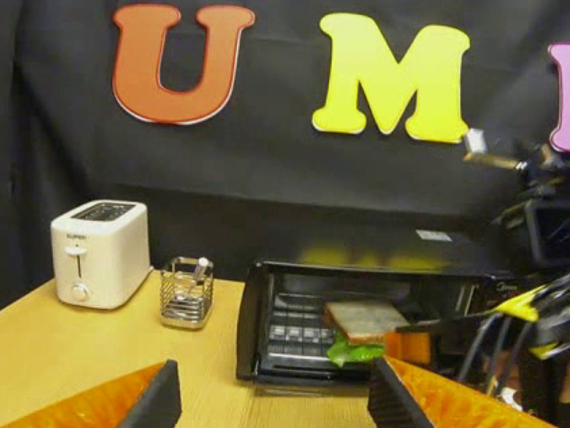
1. Could you check which is nearer to the camera, point (538,133) or point (352,421)? Tell me briefly.
The closer one is point (352,421).
2. What distance is point (194,118) from the camera at? Tell me briefly.
I'd estimate 0.824 m.
3. Distance of point (64,45) relative to point (194,118)? Tell me briefly.
Roughly 0.353 m in a straight line.
4. Between point (263,365) and point (352,421), how far is it? Tell me briefly.
Roughly 0.131 m in a straight line.
5. What's the distance between point (294,103) and point (11,72)? Tell me briefly.
approx 0.613 m
6. Find the distance between point (11,72) and the camera. Tell me briefly.
Roughly 0.737 m.
7. depth from camera for point (294,103)
Tell me briefly.
0.816 m from the camera.
